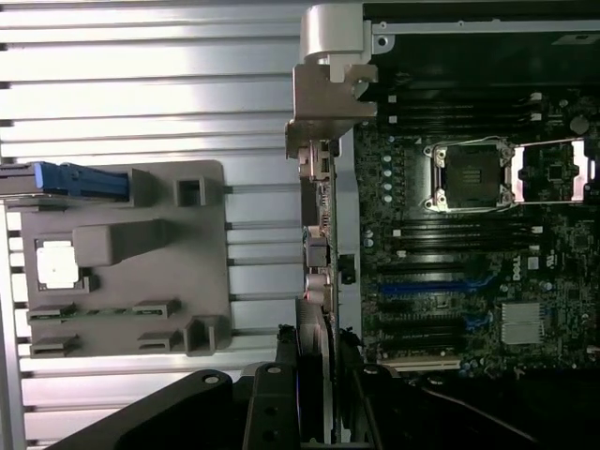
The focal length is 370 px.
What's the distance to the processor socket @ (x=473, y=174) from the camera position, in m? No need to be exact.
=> 0.38 metres from the camera.
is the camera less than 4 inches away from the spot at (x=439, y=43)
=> No.
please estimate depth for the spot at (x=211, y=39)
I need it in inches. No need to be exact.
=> 15 inches, roughly.
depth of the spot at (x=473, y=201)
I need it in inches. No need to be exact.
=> About 15 inches.
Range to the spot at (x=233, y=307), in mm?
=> I'd say 409 millimetres.
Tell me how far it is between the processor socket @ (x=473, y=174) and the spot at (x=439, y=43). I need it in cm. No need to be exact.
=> Best guess: 17 centimetres.
